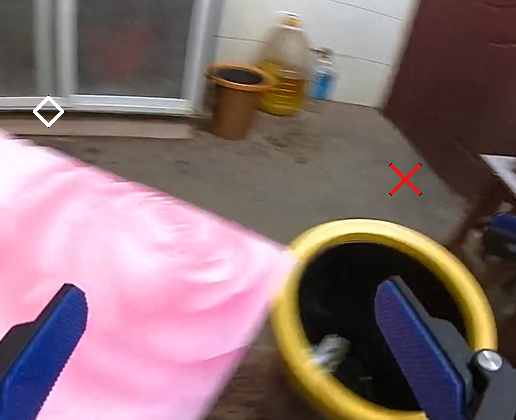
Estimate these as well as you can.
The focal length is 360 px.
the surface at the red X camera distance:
1.57 meters
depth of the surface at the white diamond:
1.19 meters
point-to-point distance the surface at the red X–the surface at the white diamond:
1.56 meters
